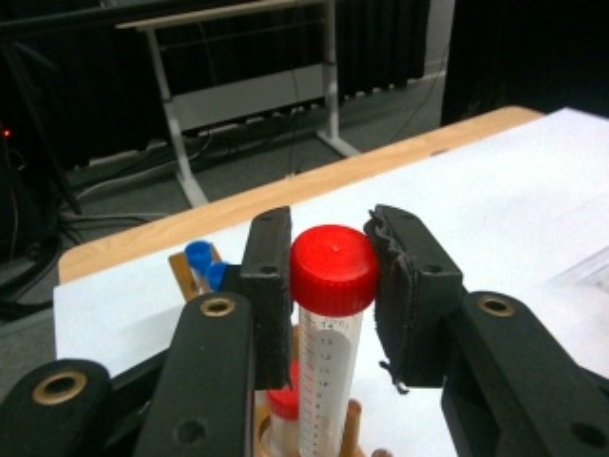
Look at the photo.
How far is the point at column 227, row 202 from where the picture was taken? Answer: I'd estimate 56.7 cm.
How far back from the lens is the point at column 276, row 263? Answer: That's 7.8 cm.
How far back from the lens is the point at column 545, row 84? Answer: Depth: 124.4 cm.
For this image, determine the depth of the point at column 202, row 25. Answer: That's 179.1 cm.
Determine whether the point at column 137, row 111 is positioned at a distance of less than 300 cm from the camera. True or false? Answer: True.
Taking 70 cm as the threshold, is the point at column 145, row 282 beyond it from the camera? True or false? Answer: False.
